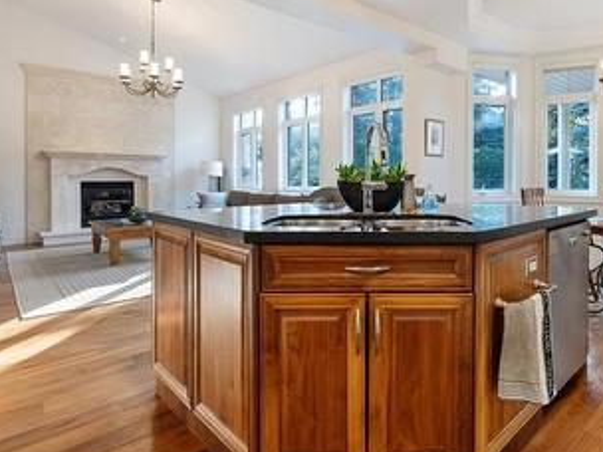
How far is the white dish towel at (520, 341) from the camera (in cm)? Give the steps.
Edges: (534, 293), (539, 405)
Physical span ~ 39.0 cm
Apparent span = sqrt((539 - 534)**2 + (405 - 293)**2) = 112 px
Focal length ~ 450 px
Distance = focal length * physical span / apparent span = 450 * 39.0 / 112 = 156.7 cm
